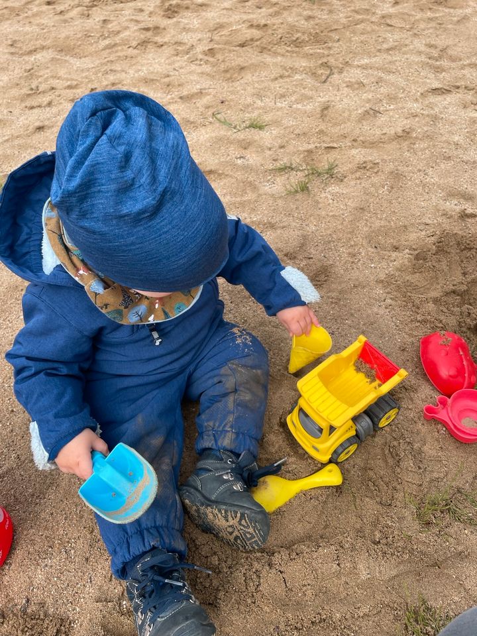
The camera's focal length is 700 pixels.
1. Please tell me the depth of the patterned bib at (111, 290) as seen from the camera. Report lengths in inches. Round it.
33 inches
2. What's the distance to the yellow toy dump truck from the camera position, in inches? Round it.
37 inches
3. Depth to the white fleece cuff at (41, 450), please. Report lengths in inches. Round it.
35 inches
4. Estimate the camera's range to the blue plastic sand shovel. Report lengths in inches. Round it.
31 inches
